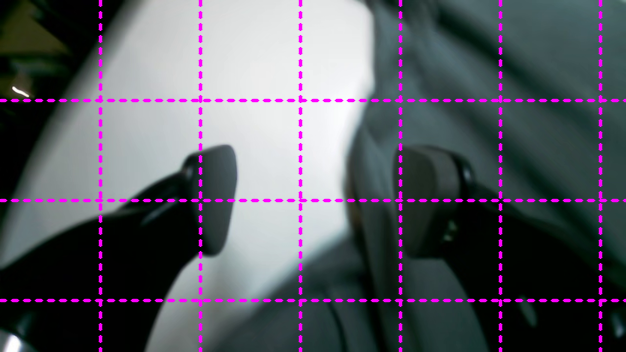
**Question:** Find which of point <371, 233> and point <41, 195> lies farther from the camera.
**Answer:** My answer is point <41, 195>.

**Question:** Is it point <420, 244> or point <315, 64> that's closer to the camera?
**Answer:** Should be point <420, 244>.

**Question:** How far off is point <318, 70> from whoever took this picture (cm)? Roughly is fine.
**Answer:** Approximately 23 centimetres.

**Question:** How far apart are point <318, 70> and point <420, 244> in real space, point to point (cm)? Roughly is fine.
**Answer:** My estimate is 19 centimetres.

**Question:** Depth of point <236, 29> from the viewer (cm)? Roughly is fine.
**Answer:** The depth is 25 centimetres.

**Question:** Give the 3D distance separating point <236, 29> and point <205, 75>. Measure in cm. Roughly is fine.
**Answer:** That's roughly 6 centimetres.

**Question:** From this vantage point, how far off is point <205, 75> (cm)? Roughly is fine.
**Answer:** 24 centimetres.

